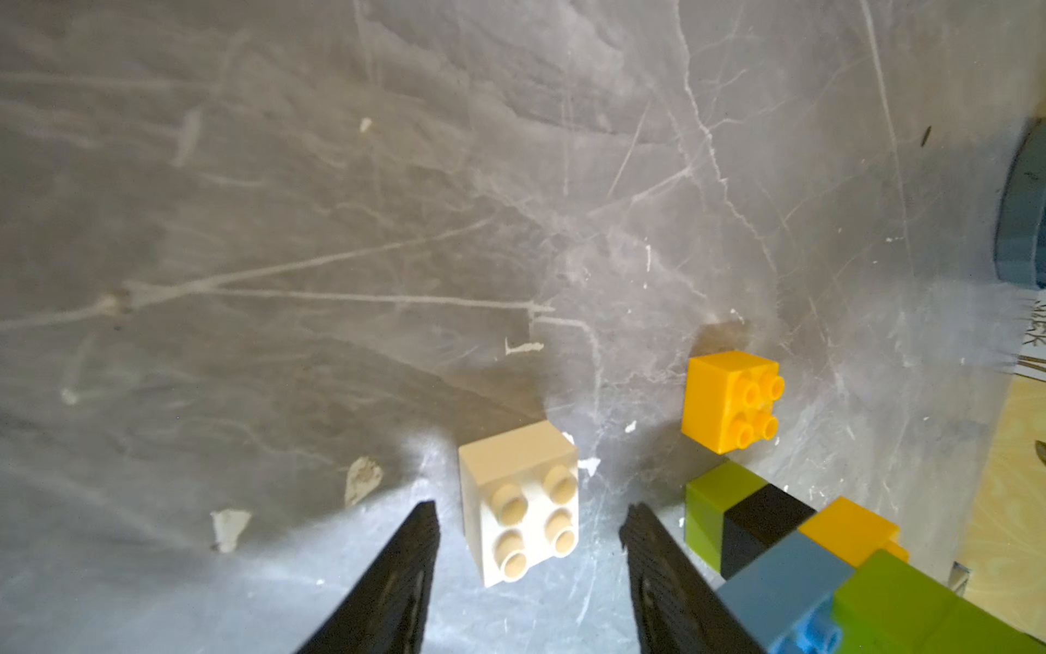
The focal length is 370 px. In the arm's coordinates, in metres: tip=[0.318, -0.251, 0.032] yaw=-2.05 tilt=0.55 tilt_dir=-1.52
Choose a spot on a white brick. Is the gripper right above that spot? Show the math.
White brick: at (521, 503)
Where the gripper would land: (518, 514)
Error right in the image ≈ 0.001 m
Error up in the image ≈ 0.003 m
Image right, in the arm's axes = (cos(yaw), sin(yaw)) = (cos(-2.05), sin(-2.05)) = (-0.461, -0.887)
Image up, in the arm's axes = (-sin(yaw), cos(yaw)) = (0.887, -0.461)
Move = error right × image right + error up × image up = 0.001 × (-0.461, -0.887) + 0.003 × (0.887, -0.461) = (0.002, -0.002) m
New position = tip + move = (0.318, -0.251) + (0.002, -0.002) = (0.320, -0.253) m
Distance to move = √(0.002² + (-0.002)²) = 0.003 m
Lined up (within 0.02 m)? 0.003 < 0.02, so yes
